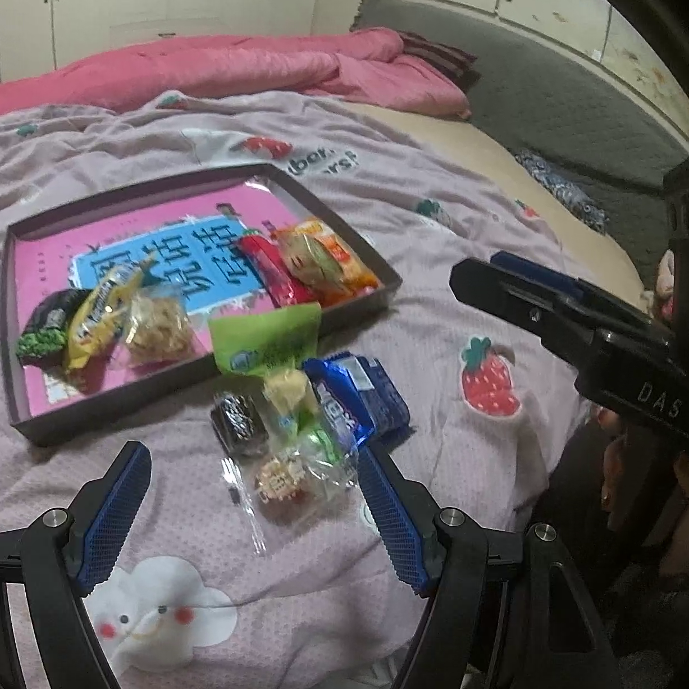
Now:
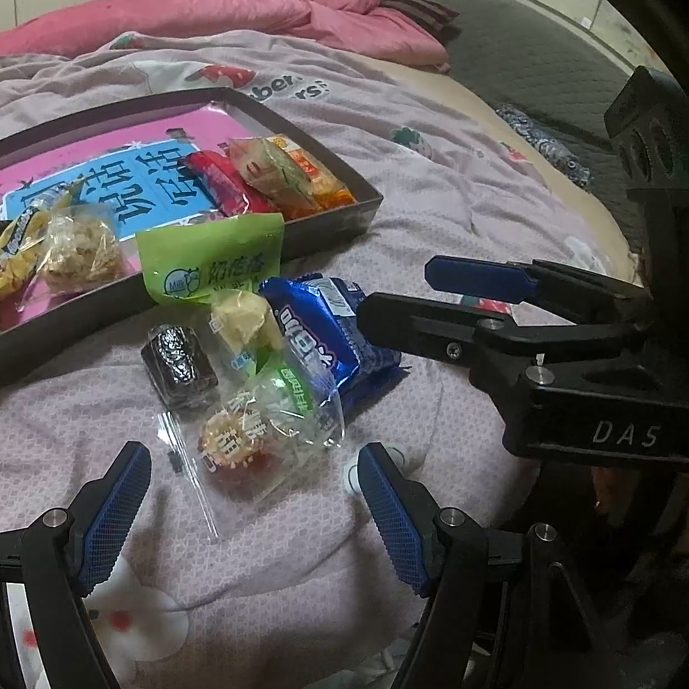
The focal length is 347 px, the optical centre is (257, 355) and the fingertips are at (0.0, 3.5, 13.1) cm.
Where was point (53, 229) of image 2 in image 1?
[136, 308]
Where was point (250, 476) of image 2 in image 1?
[292, 507]
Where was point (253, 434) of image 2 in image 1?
[296, 476]
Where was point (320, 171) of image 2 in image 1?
[351, 257]
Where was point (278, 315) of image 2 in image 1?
[315, 388]
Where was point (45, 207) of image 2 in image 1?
[121, 282]
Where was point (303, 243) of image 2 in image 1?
[335, 320]
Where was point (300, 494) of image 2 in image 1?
[326, 522]
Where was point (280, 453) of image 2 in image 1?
[314, 491]
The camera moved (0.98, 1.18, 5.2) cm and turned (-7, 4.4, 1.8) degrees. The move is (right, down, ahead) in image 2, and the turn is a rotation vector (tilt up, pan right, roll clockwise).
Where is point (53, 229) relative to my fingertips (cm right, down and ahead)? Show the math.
Match in image 1: (136, 308)
Lens distortion: too large to triangulate
Depth ≈ 14.4 cm
Right of the camera ≈ -10.3 cm
Down from the camera ≈ -6.3 cm
From the fingertips = (right, down, depth) - fingertips = (-10.3, -6.3, 14.4) - (0.0, 3.5, 13.1) = (-10.3, -9.8, 1.3) cm
Would closing now pinch that exact spot? no
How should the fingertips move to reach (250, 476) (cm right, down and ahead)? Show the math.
Match in image 1: (292, 507)
Lens distortion: too large to triangulate
Depth ≈ 13.3 cm
Right of the camera ≈ -0.3 cm
Down from the camera ≈ 4.8 cm
From the fingertips = (right, down, depth) - fingertips = (-0.3, 4.8, 13.3) - (0.0, 3.5, 13.1) = (-0.3, 1.3, 0.2) cm
Would closing now pinch that exact spot? maybe
